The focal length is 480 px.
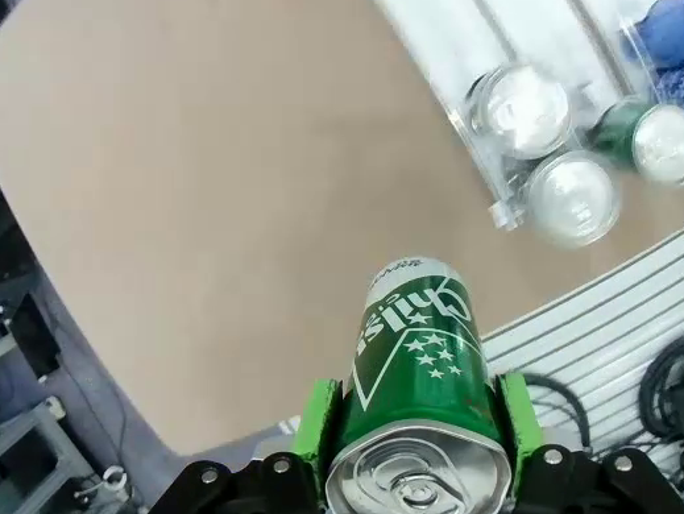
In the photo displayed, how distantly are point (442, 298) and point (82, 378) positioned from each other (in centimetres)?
201.7

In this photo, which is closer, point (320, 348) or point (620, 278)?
point (320, 348)

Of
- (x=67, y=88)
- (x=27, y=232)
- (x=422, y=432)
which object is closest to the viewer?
(x=422, y=432)

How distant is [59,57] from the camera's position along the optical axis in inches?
17.12

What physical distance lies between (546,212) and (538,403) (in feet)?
1.43

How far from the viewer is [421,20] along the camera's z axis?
35.9cm

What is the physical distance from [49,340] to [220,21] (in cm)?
180.7

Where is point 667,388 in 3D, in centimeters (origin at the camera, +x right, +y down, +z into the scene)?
(46.1, 18.6, 54.8)

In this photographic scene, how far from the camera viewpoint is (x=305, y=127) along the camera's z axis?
0.41 m

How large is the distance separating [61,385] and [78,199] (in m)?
1.75

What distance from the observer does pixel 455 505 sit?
108mm

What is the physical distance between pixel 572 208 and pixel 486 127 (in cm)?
6.8

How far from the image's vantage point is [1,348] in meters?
1.68

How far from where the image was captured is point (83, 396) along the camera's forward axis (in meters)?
1.79

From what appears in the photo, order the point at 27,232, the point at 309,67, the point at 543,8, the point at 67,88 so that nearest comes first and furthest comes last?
the point at 543,8, the point at 309,67, the point at 67,88, the point at 27,232

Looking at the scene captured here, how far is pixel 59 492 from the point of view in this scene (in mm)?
1777

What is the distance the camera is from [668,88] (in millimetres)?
299

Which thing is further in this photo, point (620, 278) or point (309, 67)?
point (620, 278)

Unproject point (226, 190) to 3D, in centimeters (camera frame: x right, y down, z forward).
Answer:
(-11.1, -6.3, 44.4)

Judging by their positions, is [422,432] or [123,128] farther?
[123,128]

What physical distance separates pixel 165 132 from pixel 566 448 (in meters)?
0.44

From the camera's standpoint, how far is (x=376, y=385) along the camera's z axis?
0.12 meters

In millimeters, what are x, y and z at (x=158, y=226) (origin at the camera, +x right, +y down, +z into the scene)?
(-189, -32, 469)
